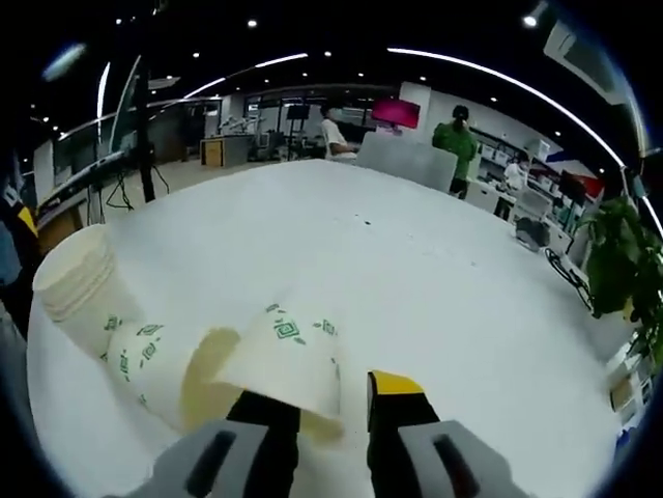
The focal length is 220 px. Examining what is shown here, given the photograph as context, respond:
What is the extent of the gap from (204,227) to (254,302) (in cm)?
19.9

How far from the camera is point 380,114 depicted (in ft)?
6.87

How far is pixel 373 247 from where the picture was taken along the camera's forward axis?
0.31 metres

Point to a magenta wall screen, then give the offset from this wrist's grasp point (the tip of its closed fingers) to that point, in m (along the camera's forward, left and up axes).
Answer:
[395, 109], offset (1.908, -0.738, 1.938)

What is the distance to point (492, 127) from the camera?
2681 mm

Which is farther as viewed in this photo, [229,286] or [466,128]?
[466,128]

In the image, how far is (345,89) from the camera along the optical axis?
3.70 meters

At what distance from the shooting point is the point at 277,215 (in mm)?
365

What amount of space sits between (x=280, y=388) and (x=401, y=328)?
5.59 inches

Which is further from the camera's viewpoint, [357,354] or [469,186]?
[469,186]

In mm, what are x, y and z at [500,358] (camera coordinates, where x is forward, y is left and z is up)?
(161, -175, -96)

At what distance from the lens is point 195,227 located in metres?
0.30

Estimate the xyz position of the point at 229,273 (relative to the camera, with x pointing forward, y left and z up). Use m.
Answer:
(0.224, 0.115, -0.008)

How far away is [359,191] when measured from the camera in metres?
0.56

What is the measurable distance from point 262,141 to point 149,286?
17.245ft

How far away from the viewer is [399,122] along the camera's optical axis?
83.23 inches

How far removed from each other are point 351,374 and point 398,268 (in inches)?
6.41

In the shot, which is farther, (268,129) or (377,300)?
(268,129)
